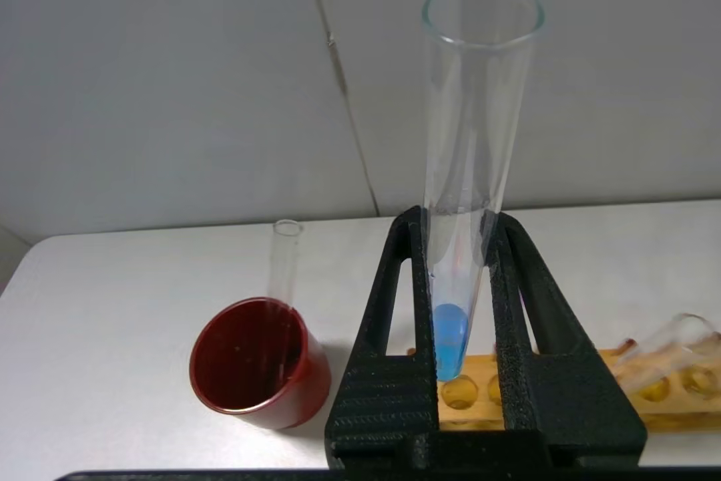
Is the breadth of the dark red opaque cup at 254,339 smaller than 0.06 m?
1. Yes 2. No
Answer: 2. No
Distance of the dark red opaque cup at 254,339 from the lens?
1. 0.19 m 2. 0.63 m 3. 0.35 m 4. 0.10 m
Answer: 3. 0.35 m
